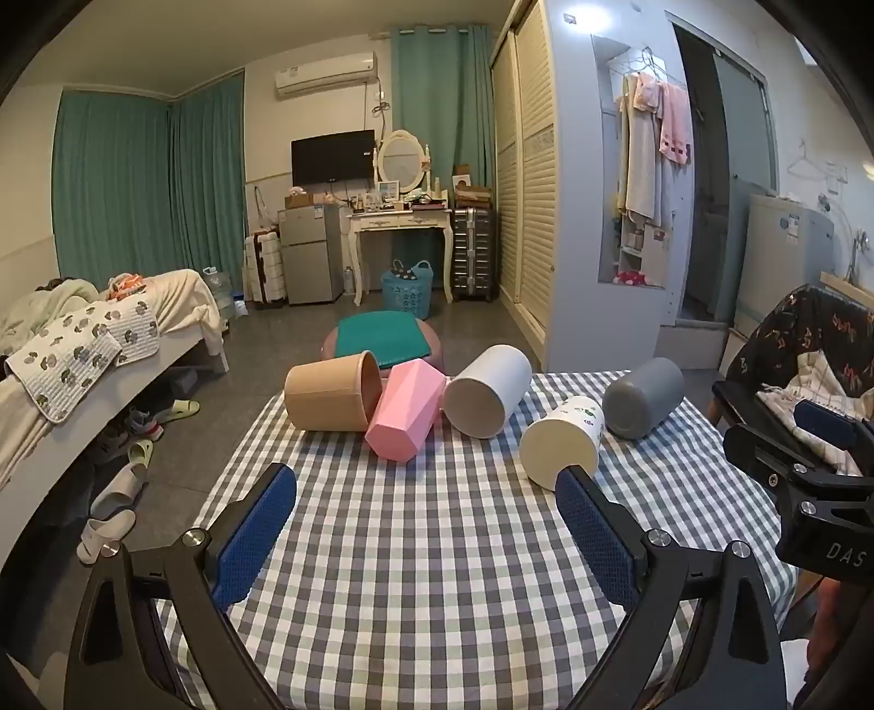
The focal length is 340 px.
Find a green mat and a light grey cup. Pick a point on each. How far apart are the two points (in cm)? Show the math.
Green mat: at (383, 338), depth: about 69.4 cm
Light grey cup: at (486, 390), depth: about 31.2 cm
Gap in the image plane: about 17.0 cm
Depth gap = 69.4 - 31.2 = 38.2 cm
Distance = sqrt(gap in the image plane^2 + depth gap^2) = sqrt(17.0^2 + 38.2^2) = 41.8 cm
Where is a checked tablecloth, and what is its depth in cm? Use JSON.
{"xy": [415, 546], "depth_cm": 22.9}
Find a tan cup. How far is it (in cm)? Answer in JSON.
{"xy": [328, 396], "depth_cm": 31.6}
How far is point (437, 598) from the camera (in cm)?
18.9
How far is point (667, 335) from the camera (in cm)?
137.5
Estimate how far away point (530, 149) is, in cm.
149.5
